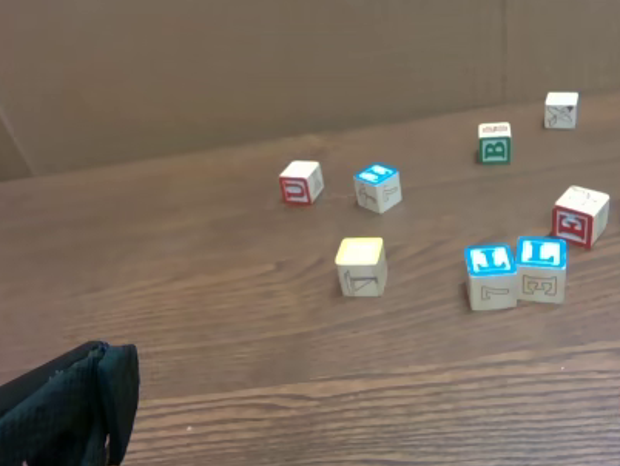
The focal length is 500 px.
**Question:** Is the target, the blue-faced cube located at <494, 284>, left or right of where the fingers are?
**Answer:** Right

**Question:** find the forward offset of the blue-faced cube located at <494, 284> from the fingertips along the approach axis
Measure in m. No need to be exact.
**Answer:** About 0.19 m

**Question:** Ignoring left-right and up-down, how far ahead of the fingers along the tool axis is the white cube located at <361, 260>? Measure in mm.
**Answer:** About 215 mm

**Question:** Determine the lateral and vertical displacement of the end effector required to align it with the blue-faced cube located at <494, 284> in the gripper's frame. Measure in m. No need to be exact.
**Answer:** Right: 0.08 m; down: 0.12 m

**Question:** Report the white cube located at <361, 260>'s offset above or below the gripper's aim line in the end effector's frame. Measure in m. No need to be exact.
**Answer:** Down: 0.12 m

